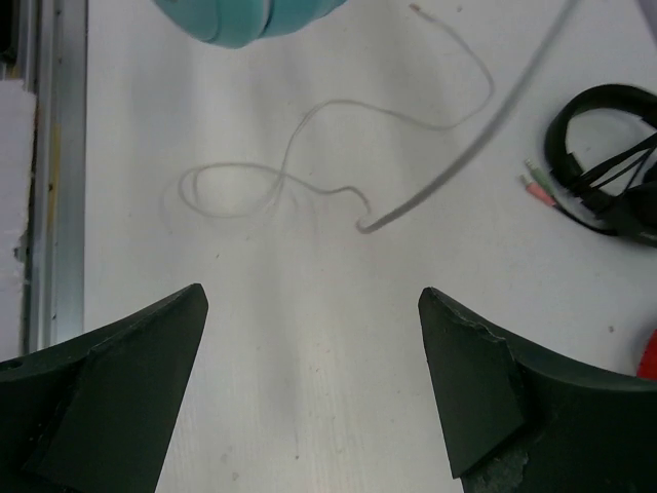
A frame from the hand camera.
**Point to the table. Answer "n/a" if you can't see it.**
column 307, row 349

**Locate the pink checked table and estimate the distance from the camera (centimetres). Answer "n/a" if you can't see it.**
n/a

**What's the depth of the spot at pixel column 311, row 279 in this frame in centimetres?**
36.0

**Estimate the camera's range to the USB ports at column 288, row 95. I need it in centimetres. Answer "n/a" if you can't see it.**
n/a

